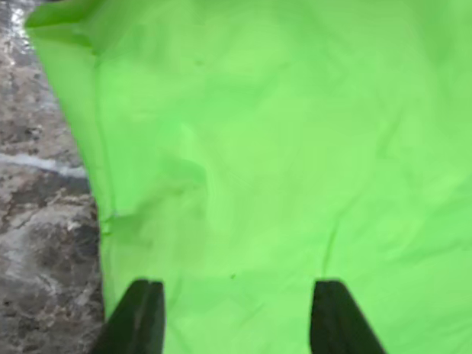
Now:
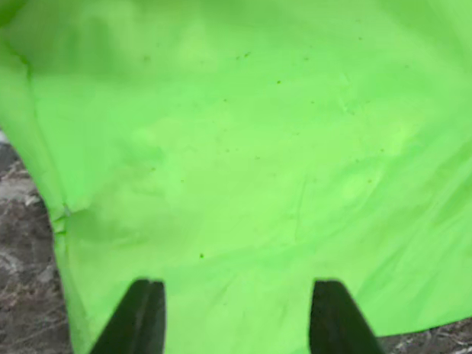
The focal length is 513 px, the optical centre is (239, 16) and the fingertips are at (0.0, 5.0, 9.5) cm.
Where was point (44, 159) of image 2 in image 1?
[100, 156]
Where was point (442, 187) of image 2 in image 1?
[467, 227]
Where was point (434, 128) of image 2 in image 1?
[461, 165]
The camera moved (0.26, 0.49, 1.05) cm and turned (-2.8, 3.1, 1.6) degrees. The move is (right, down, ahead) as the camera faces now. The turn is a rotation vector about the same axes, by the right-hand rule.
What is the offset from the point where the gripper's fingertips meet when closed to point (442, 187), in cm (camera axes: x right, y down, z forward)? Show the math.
In image 1: (467, 227)
Lens distortion: small
Corrected for the turn = (467, 227) rotated by (2.8, -3.1, -1.6) degrees = (436, 188)
Shift in x = 436 - 442 = -6 px, too small to triangulate
Estimated depth: about 21.4 cm
Right of the camera: about 8.5 cm
Down from the camera: about 6.7 cm
Offset = (right, down, depth) - fingertips = (8.5, 6.7, 21.4) - (0.0, 5.0, 9.5) = (8.5, 1.7, 11.9) cm
Between the fingers? no
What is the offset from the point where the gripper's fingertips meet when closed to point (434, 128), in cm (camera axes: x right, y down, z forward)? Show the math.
In image 1: (461, 165)
Lens distortion: small
Corrected for the turn = (461, 165) rotated by (2.8, -3.1, -1.6) degrees = (430, 130)
Shift in x = 430 - 434 = -4 px, too small to triangulate
Estimated depth: about 19.2 cm
Right of the camera: about 7.3 cm
Down from the camera: about 3.9 cm
Offset = (right, down, depth) - fingertips = (7.3, 3.9, 19.2) - (0.0, 5.0, 9.5) = (7.3, -1.1, 9.7) cm
Between the fingers? no
